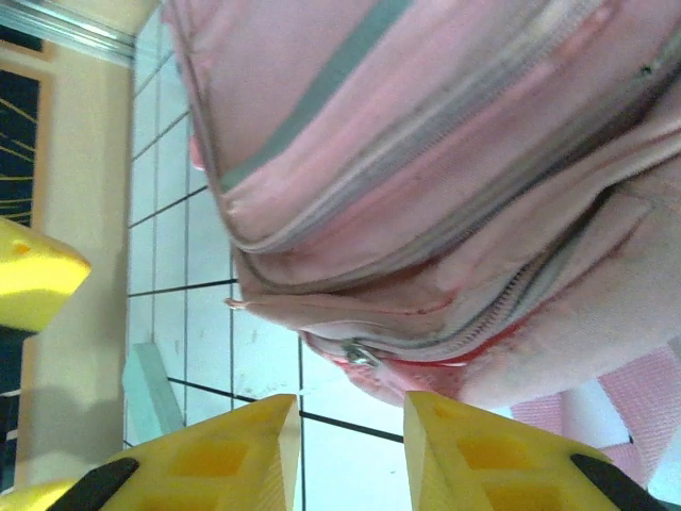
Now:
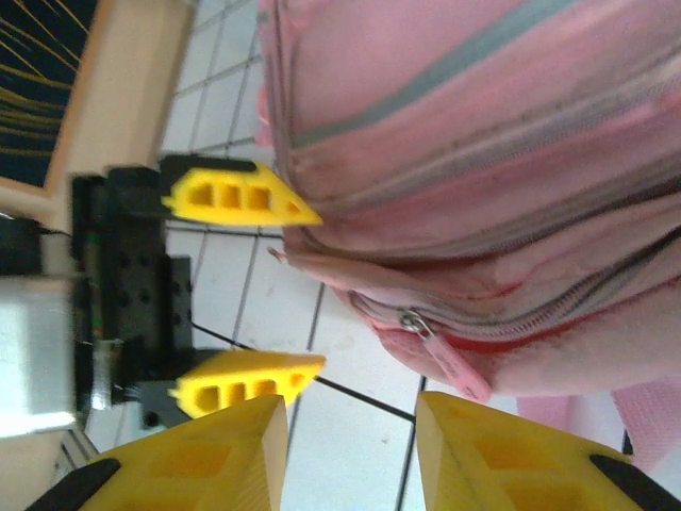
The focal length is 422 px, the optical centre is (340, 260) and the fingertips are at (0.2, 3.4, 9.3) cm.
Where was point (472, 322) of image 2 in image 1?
[413, 346]
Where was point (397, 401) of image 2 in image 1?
[394, 428]
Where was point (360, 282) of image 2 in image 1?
[304, 322]
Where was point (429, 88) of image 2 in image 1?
[324, 101]
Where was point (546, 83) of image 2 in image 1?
[432, 67]
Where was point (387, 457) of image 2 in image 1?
[397, 487]
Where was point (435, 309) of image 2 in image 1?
[376, 336]
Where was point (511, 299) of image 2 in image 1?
[449, 311]
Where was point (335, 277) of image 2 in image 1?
[284, 318]
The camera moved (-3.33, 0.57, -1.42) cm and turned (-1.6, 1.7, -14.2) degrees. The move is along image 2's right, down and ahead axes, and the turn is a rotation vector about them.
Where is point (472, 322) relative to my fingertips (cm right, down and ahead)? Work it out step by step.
Match in image 1: (413, 346)
Lens distortion: small
Corrected for the turn = (413, 346) rotated by (1.6, -1.7, 14.2) degrees = (378, 347)
Disparity in x = 378 - 472 = -94 px
Pixels from centre = 378 - 340 = 38 px
Depth = (focal length × move right - pixels from centre × move ahead) / disparity = (422 × (-3.33) - 38 × (-1.42)) / (-94) = (-1405.26 - (-53.96)) / (-94) = -1351.3 / (-94) = 14.4 cm
Right of the camera = (x - centre x) × depth / focal length = (472 - 340) × 14.4 / 422 = 4.5 cm
Down from the camera = (y - centre y) × depth / focal length = (322 - 260) × 14.4 / 422 = 2.1 cm
From the fingertips = (right, down, depth) - fingertips = (4.5, 2.1, 14.4) - (0.2, 3.4, 9.3) = (4.3, -1.3, 5.1) cm
Between the fingers? no
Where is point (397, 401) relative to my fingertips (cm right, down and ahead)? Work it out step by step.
Match in image 1: (394, 428)
Lens distortion: small
Corrected for the turn = (394, 428) rotated by (1.6, -1.7, 14.2) degrees = (340, 421)
Disparity in x = 340 - 397 = -57 px
Pixels from centre = 340 - 340 = 0 px
Depth = (focal length × move right - pixels from centre × move ahead) / disparity = (422 × (-3.33) - 0 × (-1.42)) / (-57) = (-1405.26 - 0) / (-57) = -1405.26 / (-57) = 24.7 cm
Right of the camera = (x - centre x) × depth / focal length = (397 - 340) × 24.7 / 422 = 3.3 cm
Down from the camera = (y - centre y) × depth / focal length = (401 - 260) × 24.7 / 422 = 8.3 cm
From the fingertips = (right, down, depth) - fingertips = (3.3, 8.3, 24.7) - (0.2, 3.4, 9.3) = (3.1, 4.9, 15.4) cm
Between the fingers? no
